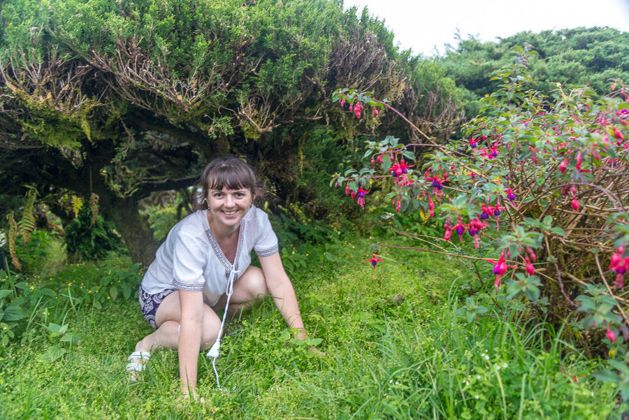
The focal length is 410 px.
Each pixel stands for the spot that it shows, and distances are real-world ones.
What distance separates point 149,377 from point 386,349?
1.37 meters

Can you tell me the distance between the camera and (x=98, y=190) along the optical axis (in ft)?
12.8

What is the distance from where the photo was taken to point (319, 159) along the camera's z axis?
392 cm

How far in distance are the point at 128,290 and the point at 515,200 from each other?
284 centimetres

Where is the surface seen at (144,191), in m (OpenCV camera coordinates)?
(-1.80, -0.20, 4.38)

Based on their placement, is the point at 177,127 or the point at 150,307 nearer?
the point at 150,307

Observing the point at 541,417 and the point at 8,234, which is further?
the point at 8,234

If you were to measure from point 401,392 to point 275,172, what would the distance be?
2.35 m

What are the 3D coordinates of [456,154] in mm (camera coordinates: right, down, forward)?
(992, -385, 2883)

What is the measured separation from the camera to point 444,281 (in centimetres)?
335

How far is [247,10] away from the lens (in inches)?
102

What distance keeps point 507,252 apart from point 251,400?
4.82ft

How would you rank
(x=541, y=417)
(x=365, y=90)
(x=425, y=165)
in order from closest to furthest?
(x=541, y=417) → (x=425, y=165) → (x=365, y=90)

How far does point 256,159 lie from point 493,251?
2.11 metres

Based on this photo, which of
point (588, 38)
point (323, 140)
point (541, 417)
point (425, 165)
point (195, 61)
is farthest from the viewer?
point (588, 38)

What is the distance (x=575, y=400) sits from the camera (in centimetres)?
150

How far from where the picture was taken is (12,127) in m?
2.61

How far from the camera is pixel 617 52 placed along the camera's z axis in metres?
5.05

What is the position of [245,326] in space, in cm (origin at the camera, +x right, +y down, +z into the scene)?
(-46, 78, 278)

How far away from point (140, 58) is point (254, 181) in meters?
0.99

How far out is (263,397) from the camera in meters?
2.08

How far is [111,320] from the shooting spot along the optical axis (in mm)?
3049
